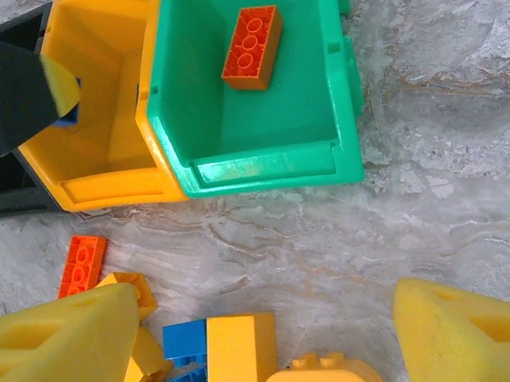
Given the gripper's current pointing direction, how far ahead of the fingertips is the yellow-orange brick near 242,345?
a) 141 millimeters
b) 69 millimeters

b)

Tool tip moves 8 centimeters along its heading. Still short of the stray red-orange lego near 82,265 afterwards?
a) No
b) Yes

b)

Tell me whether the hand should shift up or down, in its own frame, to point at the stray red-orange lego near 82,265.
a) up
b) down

b)

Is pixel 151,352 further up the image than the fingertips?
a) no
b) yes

a)

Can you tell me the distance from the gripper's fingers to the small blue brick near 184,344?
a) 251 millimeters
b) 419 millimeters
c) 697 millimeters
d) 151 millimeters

d)

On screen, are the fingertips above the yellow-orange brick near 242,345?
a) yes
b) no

a)

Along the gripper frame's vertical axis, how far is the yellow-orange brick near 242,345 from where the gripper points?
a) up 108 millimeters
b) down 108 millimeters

b)

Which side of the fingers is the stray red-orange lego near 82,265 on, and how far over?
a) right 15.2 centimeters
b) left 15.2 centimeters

b)

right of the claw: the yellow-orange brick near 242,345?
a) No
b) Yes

a)

